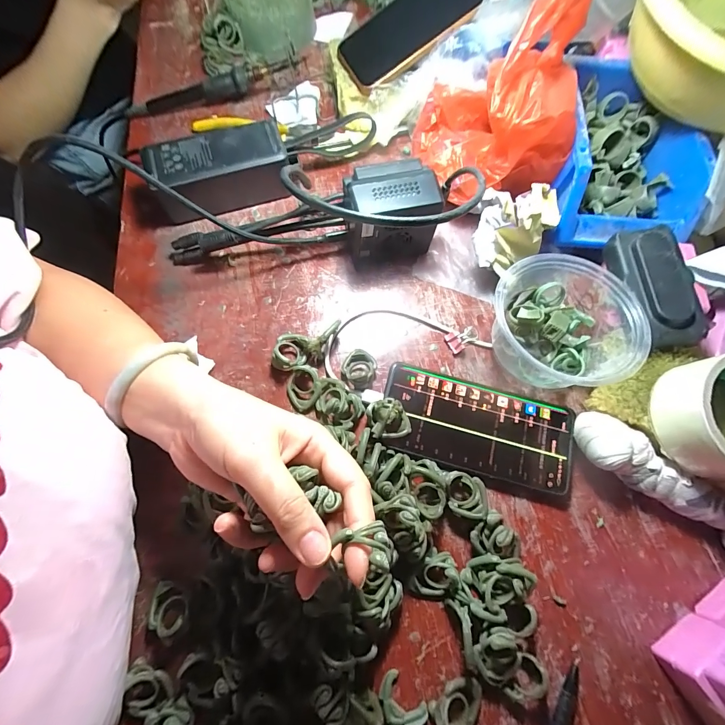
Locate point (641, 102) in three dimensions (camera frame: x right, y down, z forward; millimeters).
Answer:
(285, -265, 350)

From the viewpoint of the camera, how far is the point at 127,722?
9.01 inches

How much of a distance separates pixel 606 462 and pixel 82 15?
27.08 inches

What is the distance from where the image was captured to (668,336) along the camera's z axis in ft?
0.891

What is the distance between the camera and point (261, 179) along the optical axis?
0.336 meters

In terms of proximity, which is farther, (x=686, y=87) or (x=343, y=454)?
(x=686, y=87)

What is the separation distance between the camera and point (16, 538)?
14.9 cm

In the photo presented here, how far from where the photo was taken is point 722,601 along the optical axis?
0.251 metres

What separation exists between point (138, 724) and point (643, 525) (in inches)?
15.65

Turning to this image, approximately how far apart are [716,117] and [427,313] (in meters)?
0.295

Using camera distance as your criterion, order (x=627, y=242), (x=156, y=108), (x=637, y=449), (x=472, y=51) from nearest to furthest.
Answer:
(x=637, y=449) → (x=627, y=242) → (x=472, y=51) → (x=156, y=108)

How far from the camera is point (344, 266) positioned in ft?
1.136

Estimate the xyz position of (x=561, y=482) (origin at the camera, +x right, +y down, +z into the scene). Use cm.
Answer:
(16.0, 9.7, 27.5)

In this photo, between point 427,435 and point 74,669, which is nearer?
point 74,669

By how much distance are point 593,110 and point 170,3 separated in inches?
21.32

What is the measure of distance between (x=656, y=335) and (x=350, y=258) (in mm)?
272

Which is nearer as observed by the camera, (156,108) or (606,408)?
(606,408)

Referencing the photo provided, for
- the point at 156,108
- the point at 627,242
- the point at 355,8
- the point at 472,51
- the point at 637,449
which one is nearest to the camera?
the point at 637,449

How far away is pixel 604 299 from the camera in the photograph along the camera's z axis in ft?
1.119

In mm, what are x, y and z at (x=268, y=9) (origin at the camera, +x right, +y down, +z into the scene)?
(-103, -387, 376)

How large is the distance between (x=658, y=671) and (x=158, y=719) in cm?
34.8

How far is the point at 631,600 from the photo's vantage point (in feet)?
0.853

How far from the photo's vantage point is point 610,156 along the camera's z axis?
35.1cm
